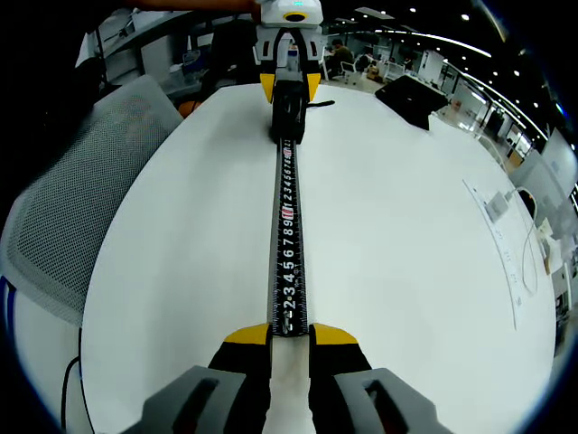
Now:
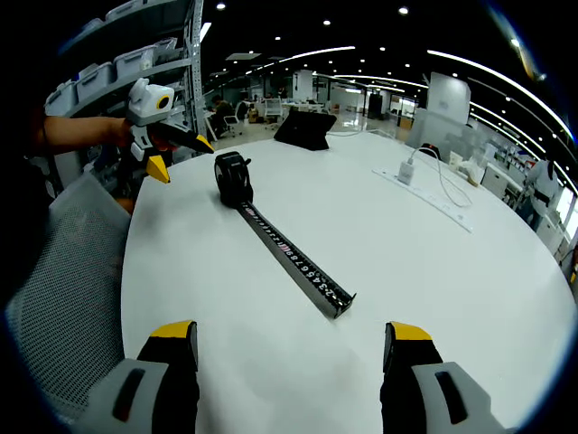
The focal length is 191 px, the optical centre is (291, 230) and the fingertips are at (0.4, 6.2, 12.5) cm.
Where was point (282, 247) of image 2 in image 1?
[285, 210]
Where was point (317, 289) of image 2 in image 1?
[278, 277]
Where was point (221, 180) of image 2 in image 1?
[274, 108]
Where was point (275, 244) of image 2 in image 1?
[279, 202]
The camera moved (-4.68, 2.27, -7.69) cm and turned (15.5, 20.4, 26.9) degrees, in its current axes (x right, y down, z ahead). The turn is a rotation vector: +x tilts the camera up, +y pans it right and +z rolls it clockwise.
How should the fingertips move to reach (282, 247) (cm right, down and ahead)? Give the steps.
Same point in image 1: (285, 210)
Lens distortion: small
Corrected for the turn = (285, 210) rotated by (-15.5, -20.4, -26.9) degrees = (218, 284)
Shift in x = 218 − 282 = -64 px
Pixels from centre = 218 − 291 = -73 px
Depth = (focal length × move right − pixels from centre × move ahead) ÷ shift = (191 × (-4.68) − (-73) × (-7.69)) ÷ (-64) = (-893.88 − 561.37) ÷ (-64) = -1455.25 ÷ (-64) = 22.7 cm
Right of the camera = (x − centre x) × depth ÷ focal length = (282 − 291) × 22.7 ÷ 191 = -1.1 cm
Down from the camera = (y − centre y) × depth ÷ focal length = (247 − 230) × 22.7 ÷ 191 = 2.0 cm
Offset = (right, down, depth) − fingertips = (-1.1, 2.0, 22.7) − (0.4, 6.2, 12.5) = (-1.5, -4.2, 10.2) cm
If I closed now, would that point be between the fingertips? no
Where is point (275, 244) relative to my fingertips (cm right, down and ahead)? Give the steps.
Same point in image 1: (279, 202)
Lens distortion: small
Corrected for the turn = (279, 202) rotated by (-15.5, -20.4, -26.9) degrees = (208, 279)
Shift in x = 208 − 275 = -67 px
Pixels from centre = 208 − 291 = -83 px
Depth = (focal length × move right − pixels from centre × move ahead) ÷ shift = (191 × (-4.68) − (-83) × (-7.69)) ÷ (-67) = (-893.88 − 638.27) ÷ (-67) = -1532.15 ÷ (-67) = 22.9 cm
Right of the camera = (x − centre x) × depth ÷ focal length = (275 − 291) × 22.9 ÷ 191 = -1.9 cm
Down from the camera = (y − centre y) × depth ÷ focal length = (244 − 230) × 22.9 ÷ 191 = 1.7 cm
Offset = (right, down, depth) − fingertips = (-1.9, 1.7, 22.9) − (0.4, 6.2, 12.5) = (-2.3, -4.5, 10.4) cm
If I closed now, would that point be between the fingertips? no
